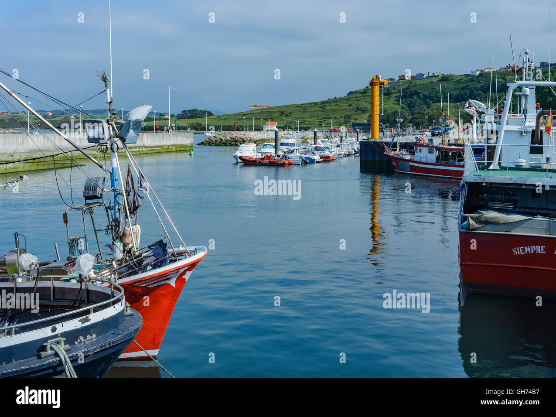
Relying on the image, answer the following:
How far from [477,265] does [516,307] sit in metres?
1.79

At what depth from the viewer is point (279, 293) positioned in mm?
18094

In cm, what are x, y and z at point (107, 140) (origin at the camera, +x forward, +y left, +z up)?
(1453, 468, 187)

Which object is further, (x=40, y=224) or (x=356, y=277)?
(x=40, y=224)

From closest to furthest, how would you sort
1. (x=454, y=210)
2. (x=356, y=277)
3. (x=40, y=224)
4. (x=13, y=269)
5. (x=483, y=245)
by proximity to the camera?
(x=13, y=269), (x=483, y=245), (x=356, y=277), (x=40, y=224), (x=454, y=210)

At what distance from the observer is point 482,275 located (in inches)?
626

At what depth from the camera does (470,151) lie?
1883cm

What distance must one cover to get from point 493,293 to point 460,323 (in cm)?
183

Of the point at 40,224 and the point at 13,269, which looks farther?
the point at 40,224

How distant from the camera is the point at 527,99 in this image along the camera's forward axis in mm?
24208

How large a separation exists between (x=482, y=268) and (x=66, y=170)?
59.3 meters

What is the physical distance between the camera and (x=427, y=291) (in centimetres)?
1819

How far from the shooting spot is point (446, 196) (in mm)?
45069

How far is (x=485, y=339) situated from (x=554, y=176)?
18.9 ft

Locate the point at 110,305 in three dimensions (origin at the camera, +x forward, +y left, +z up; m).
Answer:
(10.40, 3.29, -1.91)

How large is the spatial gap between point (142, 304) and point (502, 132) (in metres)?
14.4

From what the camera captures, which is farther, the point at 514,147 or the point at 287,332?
the point at 514,147

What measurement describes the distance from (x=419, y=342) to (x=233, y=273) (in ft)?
28.5

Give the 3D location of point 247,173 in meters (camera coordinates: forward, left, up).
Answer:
(68.62, 4.02, 4.50)

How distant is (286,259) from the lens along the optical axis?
2273 cm

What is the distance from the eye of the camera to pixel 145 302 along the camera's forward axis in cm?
1312

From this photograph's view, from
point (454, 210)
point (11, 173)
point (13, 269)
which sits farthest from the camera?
point (11, 173)

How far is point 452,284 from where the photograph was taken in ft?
62.3
